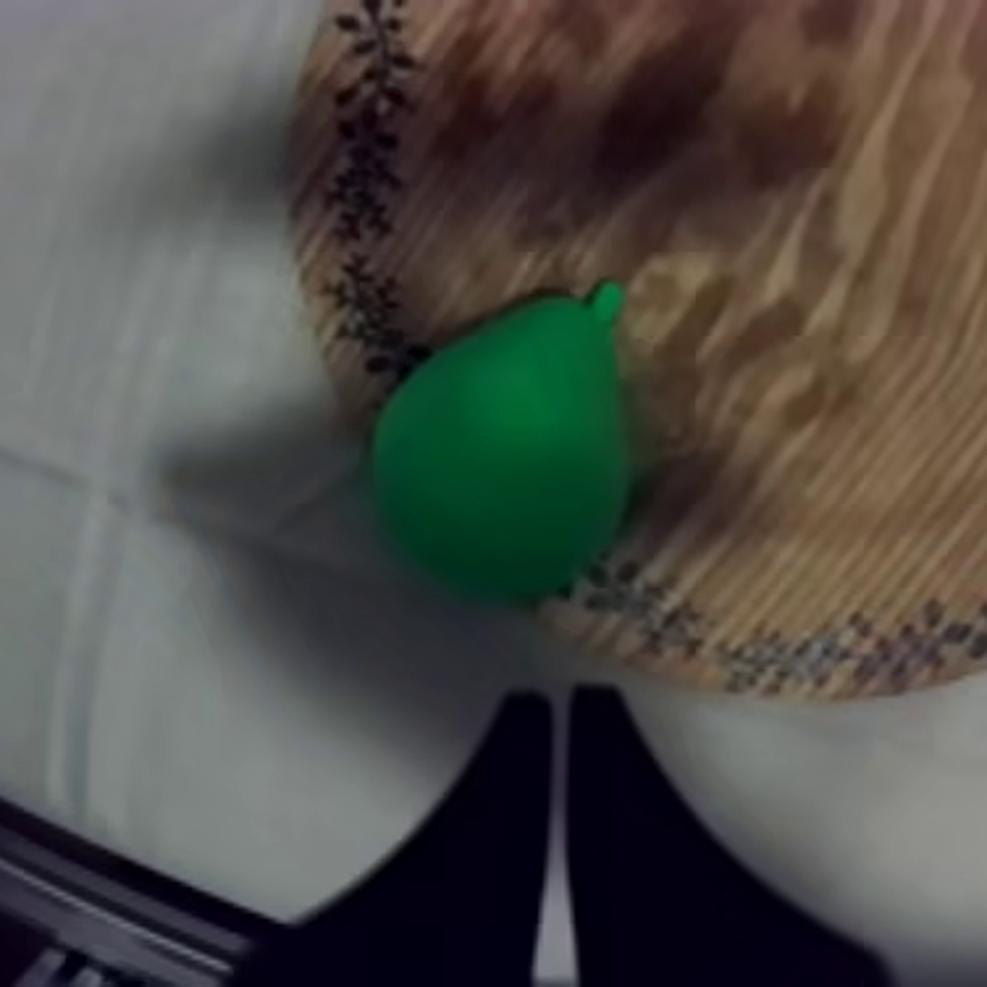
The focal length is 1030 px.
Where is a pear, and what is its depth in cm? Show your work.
Location: (502, 489)
Endpoints: (491, 319), (512, 602)
Apparent span = sqrt((512 - 491)^2 + (602 - 319)^2) = 284 px
Real span: about 7.0 cm
Depth = focal length * real span / apparent span = 1030 * 7.0 / 284 = 25.4 cm
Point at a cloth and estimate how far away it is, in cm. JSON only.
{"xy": [3, 237], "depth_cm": 29.0}
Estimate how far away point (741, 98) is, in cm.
27.8
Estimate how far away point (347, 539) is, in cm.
30.1
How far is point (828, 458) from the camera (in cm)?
29.1
